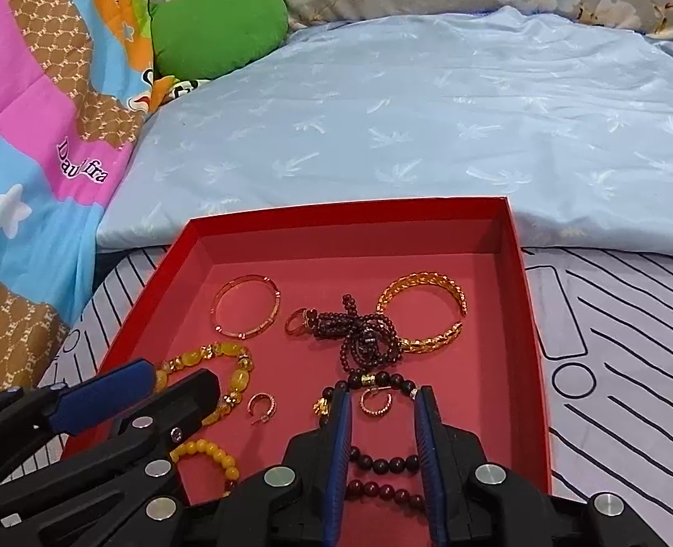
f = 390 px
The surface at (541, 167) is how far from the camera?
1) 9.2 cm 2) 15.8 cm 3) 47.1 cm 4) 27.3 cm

4)

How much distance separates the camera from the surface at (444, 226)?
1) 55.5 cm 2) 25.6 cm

2)

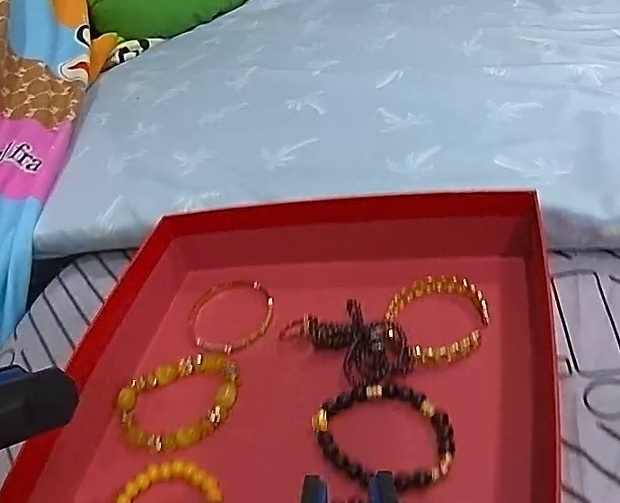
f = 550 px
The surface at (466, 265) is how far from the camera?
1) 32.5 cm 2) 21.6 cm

1)

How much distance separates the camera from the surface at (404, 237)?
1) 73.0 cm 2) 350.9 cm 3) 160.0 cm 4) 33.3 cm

4)

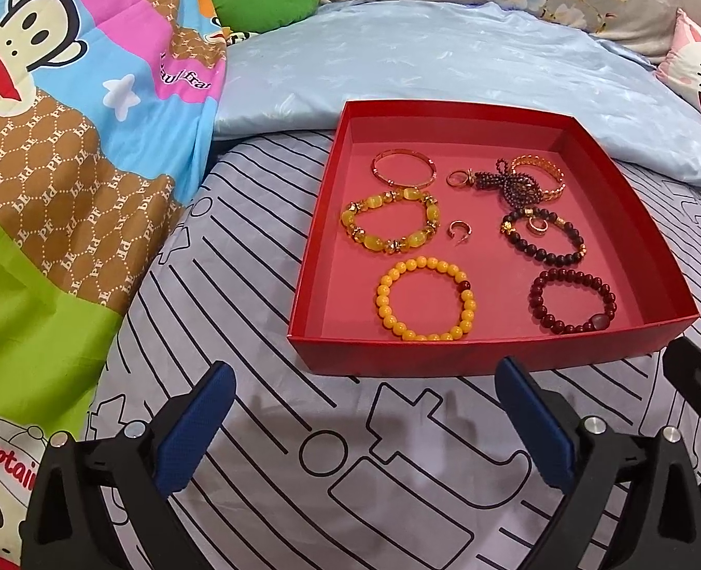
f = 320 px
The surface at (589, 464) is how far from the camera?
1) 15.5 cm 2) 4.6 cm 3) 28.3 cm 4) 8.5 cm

2)

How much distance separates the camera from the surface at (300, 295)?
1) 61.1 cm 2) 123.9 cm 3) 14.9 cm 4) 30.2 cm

3)

